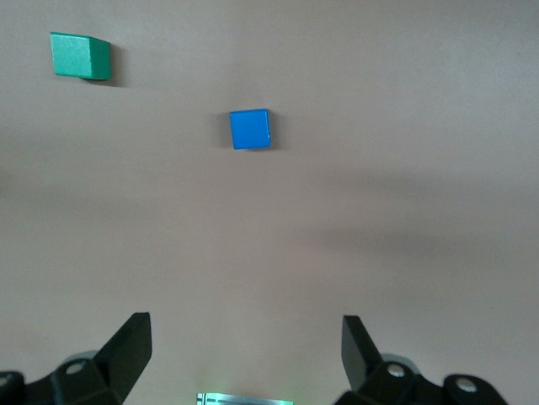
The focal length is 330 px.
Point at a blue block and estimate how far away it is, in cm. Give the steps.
Pixel: (250, 129)
Opposite edges: (248, 109), (252, 149)
Apparent size = sqrt((252 - 248)**2 + (149 - 109)**2) = 40 px
Real size ~ 5.2 cm
Depth = focal length * real size / apparent size = 330 * 5.2 / 40 = 42.9 cm
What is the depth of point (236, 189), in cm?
50.7
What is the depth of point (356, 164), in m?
0.493
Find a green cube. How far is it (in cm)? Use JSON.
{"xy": [80, 56], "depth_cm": 40.3}
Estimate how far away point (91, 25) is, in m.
0.437
